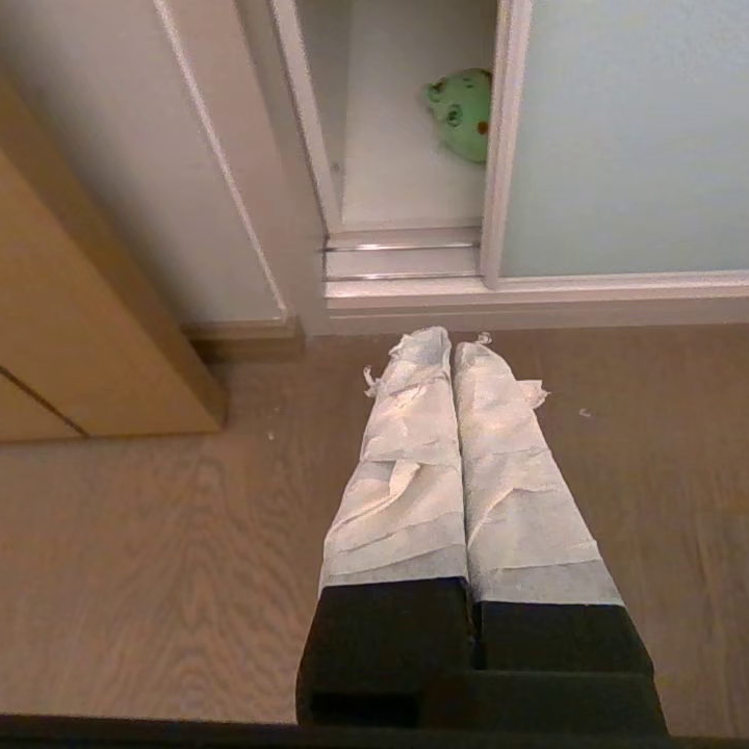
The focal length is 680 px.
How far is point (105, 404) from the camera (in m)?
0.71
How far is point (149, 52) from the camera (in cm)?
46.3
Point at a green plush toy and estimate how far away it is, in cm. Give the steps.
Position in the image: (460, 92)
Edge pixels: (456, 154), (459, 71)
Apparent size = sqrt((459 - 456)**2 + (154 - 71)**2) = 83 px
Physical size ~ 9.9 cm
Depth = focal length * physical size / apparent size = 680 * 9.9 / 83 = 81.1 cm
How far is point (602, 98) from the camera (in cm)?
55.0
